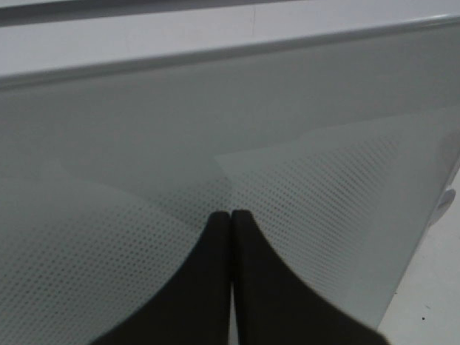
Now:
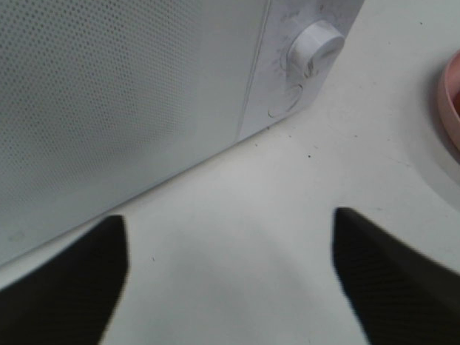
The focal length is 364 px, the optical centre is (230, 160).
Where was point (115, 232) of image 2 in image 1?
on the gripper
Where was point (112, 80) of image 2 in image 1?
hidden
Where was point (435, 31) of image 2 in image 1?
out of view
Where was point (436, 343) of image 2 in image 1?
on the gripper
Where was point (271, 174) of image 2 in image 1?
hidden
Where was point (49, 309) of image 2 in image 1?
on the gripper
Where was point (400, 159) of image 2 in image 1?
out of view
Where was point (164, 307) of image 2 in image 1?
out of view
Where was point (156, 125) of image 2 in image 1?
hidden
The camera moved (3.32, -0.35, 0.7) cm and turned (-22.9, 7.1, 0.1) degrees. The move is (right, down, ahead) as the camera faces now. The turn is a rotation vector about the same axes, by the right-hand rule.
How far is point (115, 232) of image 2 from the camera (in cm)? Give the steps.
In image 1: it moves with the camera, so can't triangulate
Estimated depth ~ 11.0 cm
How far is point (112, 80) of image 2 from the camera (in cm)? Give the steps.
In image 1: hidden, so can't triangulate
Estimated depth ~ 17.7 cm
